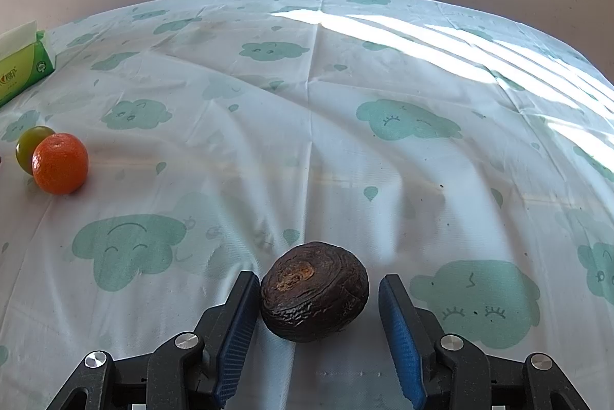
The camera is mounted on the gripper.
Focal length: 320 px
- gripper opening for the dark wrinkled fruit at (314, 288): 1.5 in
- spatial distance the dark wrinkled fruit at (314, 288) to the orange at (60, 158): 6.4 in
